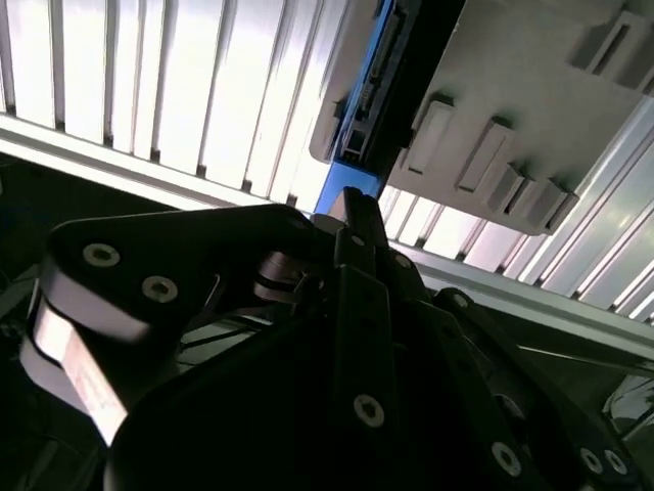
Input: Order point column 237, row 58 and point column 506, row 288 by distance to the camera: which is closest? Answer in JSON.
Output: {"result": "point column 237, row 58"}
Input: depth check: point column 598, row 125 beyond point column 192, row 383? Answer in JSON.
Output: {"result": true}
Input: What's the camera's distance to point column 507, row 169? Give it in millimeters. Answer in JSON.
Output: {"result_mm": 305}
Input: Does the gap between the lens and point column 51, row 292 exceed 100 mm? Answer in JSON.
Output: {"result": false}
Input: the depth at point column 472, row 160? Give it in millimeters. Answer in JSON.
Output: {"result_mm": 303}
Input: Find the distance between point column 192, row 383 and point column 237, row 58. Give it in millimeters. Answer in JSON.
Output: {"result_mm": 278}
